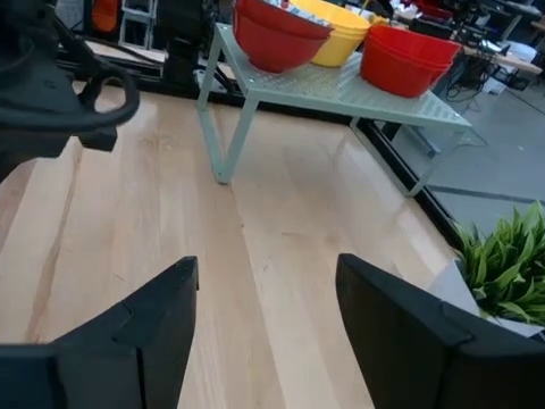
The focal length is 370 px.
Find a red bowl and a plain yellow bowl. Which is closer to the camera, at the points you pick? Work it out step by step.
Red bowl: at (278, 51), depth ~ 40.4 cm
Plain yellow bowl: at (342, 17), depth ~ 50.9 cm
Compare the depths: 40.4 < 50.9
Closer to the camera: red bowl
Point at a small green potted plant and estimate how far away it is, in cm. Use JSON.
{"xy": [516, 276], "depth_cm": 28.7}
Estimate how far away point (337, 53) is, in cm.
49.7
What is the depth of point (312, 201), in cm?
49.6
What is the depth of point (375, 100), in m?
0.457
